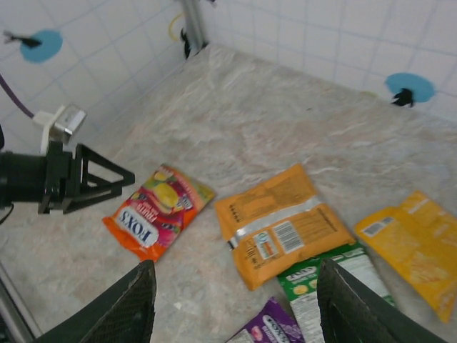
Operator: If you crop this photo from the top edge downward, is the teal packet at (298, 280) the last of the two to be cut away, compared with the yellow-orange packet at (278, 224)?
Robot: Yes
Operator: If a grasp were aimed at the exact centre of this view, on which side of the gripper would the teal packet at (298, 280) be, right or left?
Robot: Right
